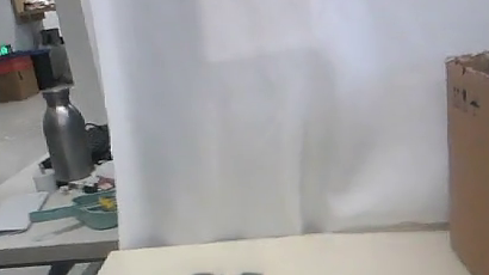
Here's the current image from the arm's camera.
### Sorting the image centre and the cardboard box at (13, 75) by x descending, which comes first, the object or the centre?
The centre

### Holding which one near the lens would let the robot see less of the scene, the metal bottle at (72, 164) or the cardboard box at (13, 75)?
The cardboard box

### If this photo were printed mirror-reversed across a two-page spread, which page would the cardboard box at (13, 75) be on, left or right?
Right

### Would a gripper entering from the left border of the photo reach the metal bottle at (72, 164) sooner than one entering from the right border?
Yes

